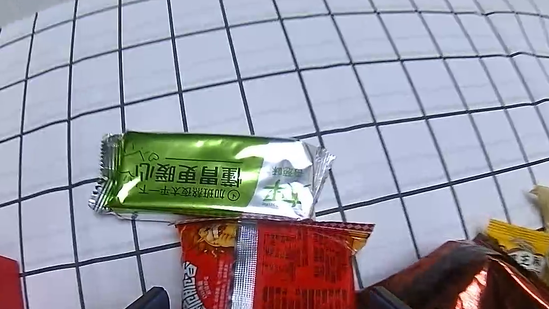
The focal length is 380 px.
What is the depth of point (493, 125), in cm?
23.1
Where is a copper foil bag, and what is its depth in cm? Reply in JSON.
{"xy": [469, 280], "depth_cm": 14.2}
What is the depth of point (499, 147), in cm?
22.7
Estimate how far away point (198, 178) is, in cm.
18.8
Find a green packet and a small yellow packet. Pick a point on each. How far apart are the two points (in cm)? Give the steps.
Green packet: at (198, 175), depth ≈ 18.9 cm
Small yellow packet: at (525, 245), depth ≈ 18.6 cm
Offset in the image plane ≈ 19.3 cm
Depth offset = 18.9 − 18.6 = 0.3 cm
Distance = √(offset in the image plane² + depth offset²) = √(19.3² + 0.3²) = 19.3 cm
